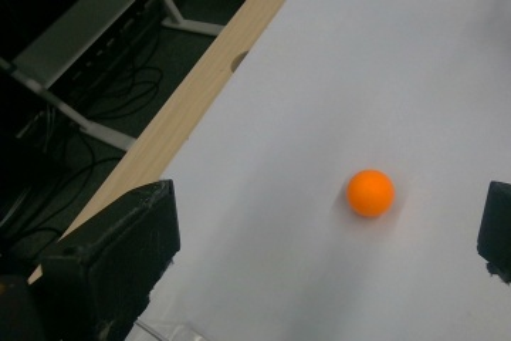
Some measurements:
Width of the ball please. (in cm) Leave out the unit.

4.1

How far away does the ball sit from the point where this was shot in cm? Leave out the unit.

25.3

